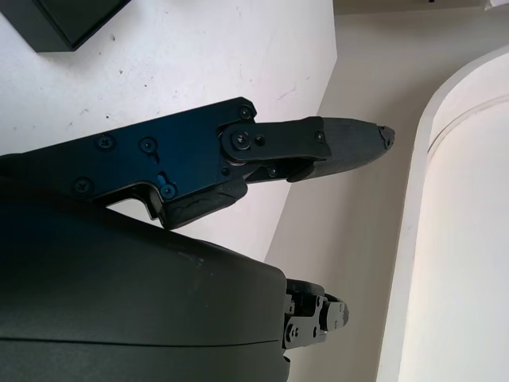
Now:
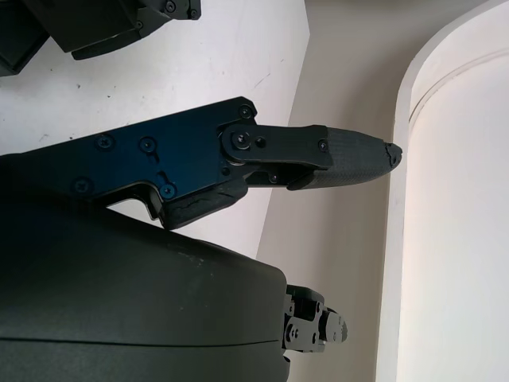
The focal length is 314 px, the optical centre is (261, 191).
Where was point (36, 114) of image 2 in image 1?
[81, 92]
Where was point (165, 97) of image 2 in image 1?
[196, 95]
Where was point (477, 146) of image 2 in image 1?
[495, 181]
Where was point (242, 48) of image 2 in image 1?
[271, 61]
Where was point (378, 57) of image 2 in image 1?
[402, 86]
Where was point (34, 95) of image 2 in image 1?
[82, 74]
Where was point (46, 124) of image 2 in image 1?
[88, 102]
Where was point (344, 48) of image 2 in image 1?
[370, 74]
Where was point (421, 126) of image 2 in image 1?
[439, 157]
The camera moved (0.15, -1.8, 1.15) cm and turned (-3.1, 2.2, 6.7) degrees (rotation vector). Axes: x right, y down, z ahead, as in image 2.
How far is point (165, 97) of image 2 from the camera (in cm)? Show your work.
In image 1: (196, 95)
Lens distortion: small
With the camera's turn undone = (196, 95) rotated by (3.1, -2.2, -6.7) degrees = (170, 84)
Parallax in y = 84 - 97 = -13 px
Pixels from centre = 84 - 191 = -107 px
Depth = (focal length * move down - pixels from centre * move ahead) / parallax = (314 * (-1.8) - (-107) * 1.15) / (-13) = (-565.2 - (-123.05)) / (-13) = -442.15 / (-13) = 34.0 cm
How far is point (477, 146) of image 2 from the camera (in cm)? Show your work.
In image 1: (495, 181)
Lens distortion: small
With the camera's turn undone = (495, 181) rotated by (3.1, -2.2, -6.7) degrees = (474, 138)
Parallax in y = 138 - 146 = -8 px, too small to triangulate
Depth by eye ~ 76.6 cm
